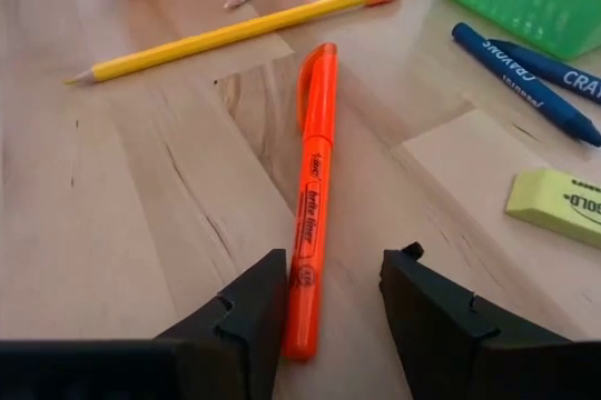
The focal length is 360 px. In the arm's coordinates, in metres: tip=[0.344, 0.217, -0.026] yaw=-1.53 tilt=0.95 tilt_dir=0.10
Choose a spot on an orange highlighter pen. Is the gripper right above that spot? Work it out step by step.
Orange highlighter pen: pixel (313, 190)
Going straight down, the gripper lands at: (341, 262)
Gap right in the picture ~ -0.008 m
Gap up in the picture ~ 0.019 m
Picture right, in the arm's axes = (cos(yaw), sin(yaw)) = (cos(-1.53), sin(-1.53)) = (0.041, -0.999)
Picture up, in the arm's axes = (-sin(yaw), cos(yaw)) = (0.999, 0.041)
Move = gap right * picture right + gap up * picture up = -0.008 * (0.041, -0.999) + 0.019 * (0.999, 0.041) = (0.019, 0.009) m
Goal = tip + move = (0.344, 0.217) + (0.019, 0.009) = (0.363, 0.226) m
Distance to move = sqrt(0.019**2 + 0.009**2) = 0.021 m
Lined up (within 0.02 m)? 0.021 >= 0.02, so no
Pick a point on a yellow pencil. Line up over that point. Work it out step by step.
Yellow pencil: pixel (207, 41)
Going straight down, the gripper lands at: (341, 262)
Gap right in the picture ~ -0.057 m
Gap up in the picture ~ 0.106 m
Picture right, in the arm's axes = (cos(yaw), sin(yaw)) = (cos(-1.53), sin(-1.53)) = (0.041, -0.999)
Picture up, in the arm's axes = (-sin(yaw), cos(yaw)) = (0.999, 0.041)
Move = gap right * picture right + gap up * picture up = -0.057 * (0.041, -0.999) + 0.106 * (0.999, 0.041) = (0.104, 0.061) m
Goal = tip + move = (0.344, 0.217) + (0.104, 0.061) = (0.448, 0.278) m
Distance to move = sqrt(0.104**2 + 0.061**2) = 0.121 m
Lined up before the move (within 0.02 m)? 0.121 >= 0.02, so no
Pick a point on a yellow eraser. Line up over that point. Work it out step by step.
Yellow eraser: pixel (583, 217)
Going straight down, the gripper lands at: (341, 262)
Gap right in the picture ~ 0.073 m
Gap up in the picture ~ 0.011 m
Picture right, in the arm's axes = (cos(yaw), sin(yaw)) = (cos(-1.53), sin(-1.53)) = (0.041, -0.999)
Picture up, in the arm's axes = (-sin(yaw), cos(yaw)) = (0.999, 0.041)
Move = gap right * picture right + gap up * picture up = 0.073 * (0.041, -0.999) + 0.011 * (0.999, 0.041) = (0.014, -0.072) m
Goal = tip + move = (0.344, 0.217) + (0.014, -0.072) = (0.358, 0.145) m
Distance to move = sqrt(0.014**2 + (-0.072)**2) = 0.073 m
Lined up before the move (within 0.02 m)? 0.073 >= 0.02, so no
